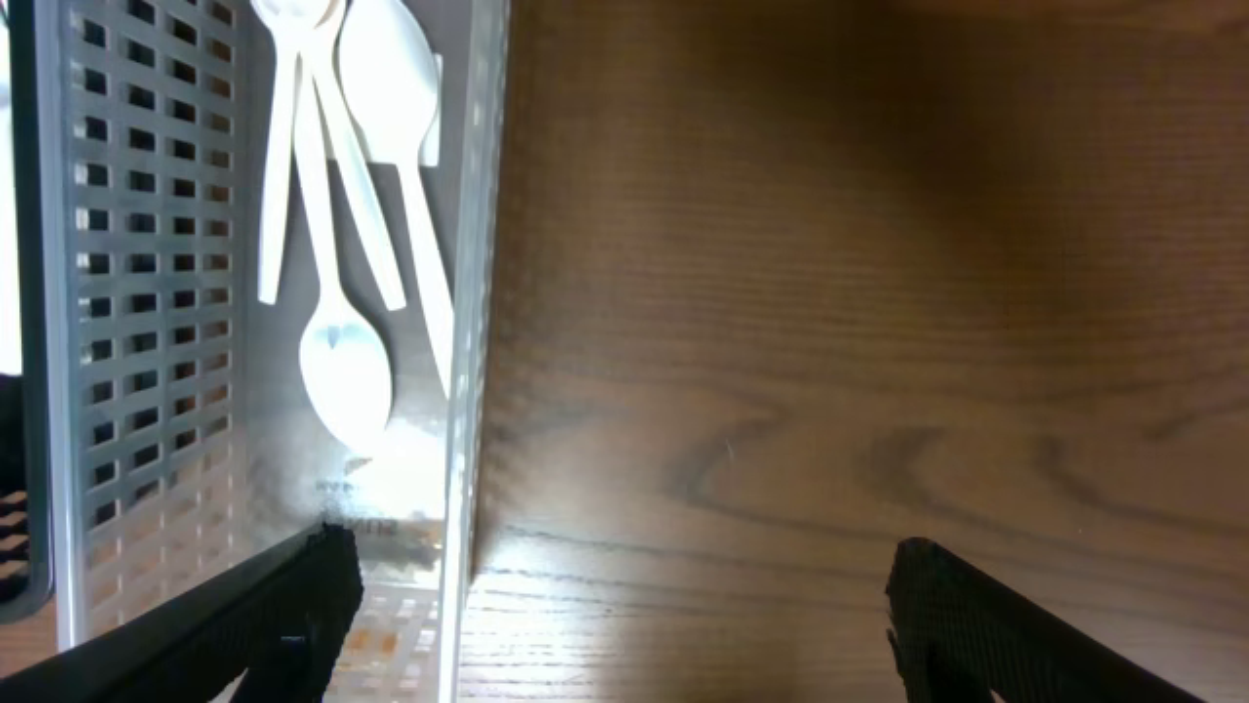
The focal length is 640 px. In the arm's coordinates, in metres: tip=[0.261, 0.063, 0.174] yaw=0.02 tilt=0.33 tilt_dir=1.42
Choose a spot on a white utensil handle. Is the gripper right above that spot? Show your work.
White utensil handle: pixel (432, 274)
Spot straight below the gripper: (596, 382)
Error right in the picture: about -0.069 m
Error up in the picture: about 0.046 m
Picture right, in the arm's axes = (cos(yaw), sin(yaw)) = (cos(0.02), sin(0.02)) = (1.000, 0.020)
Picture up, in the arm's axes = (-sin(yaw), cos(yaw)) = (-0.020, 1.000)
Move = error right * picture right + error up * picture up = -0.069 * (1.000, 0.020) + 0.046 * (-0.020, 1.000) = (-0.070, 0.045) m
Goal = tip + move = (0.261, 0.063) + (-0.070, 0.045) = (0.191, 0.108) m
Distance to move = sqrt((-0.070)^2 + 0.045^2) = 0.083 m
Lined up (within 0.02 m)? 0.083 >= 0.02, so no
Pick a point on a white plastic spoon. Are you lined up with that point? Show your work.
White plastic spoon: pixel (287, 32)
Spot straight below the gripper: (596, 382)
Error right in the picture: about -0.120 m
Error up in the picture: about 0.139 m
Picture right, in the arm's axes = (cos(yaw), sin(yaw)) = (cos(0.02), sin(0.02)) = (1.000, 0.020)
Picture up, in the arm's axes = (-sin(yaw), cos(yaw)) = (-0.020, 1.000)
Move = error right * picture right + error up * picture up = -0.120 * (1.000, 0.020) + 0.139 * (-0.020, 1.000) = (-0.123, 0.137) m
Goal = tip + move = (0.261, 0.063) + (-0.123, 0.137) = (0.138, 0.200) m
Distance to move = sqrt((-0.123)^2 + 0.137^2) = 0.184 m
Lined up (within 0.02 m)? 0.184 >= 0.02, so no
